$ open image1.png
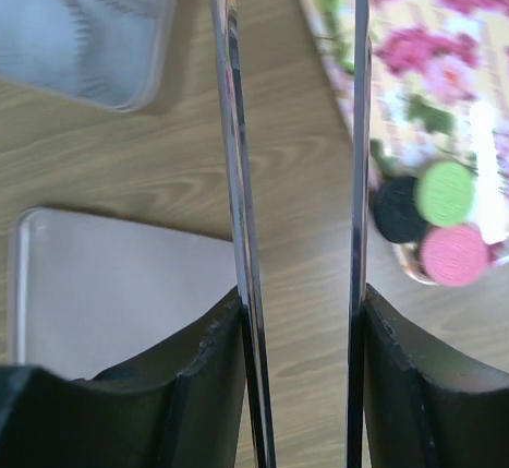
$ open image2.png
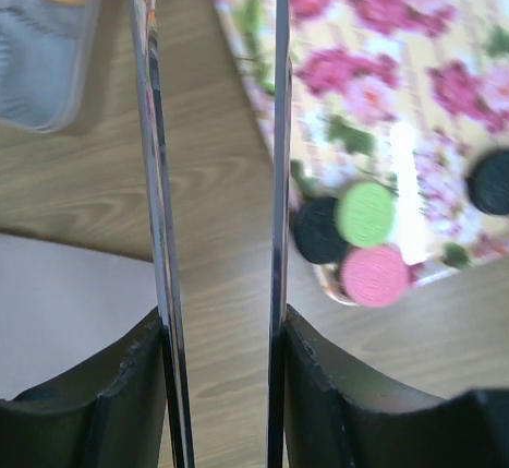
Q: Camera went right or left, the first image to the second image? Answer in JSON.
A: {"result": "right"}
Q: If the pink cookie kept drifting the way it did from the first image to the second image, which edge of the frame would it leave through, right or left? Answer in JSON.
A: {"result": "left"}
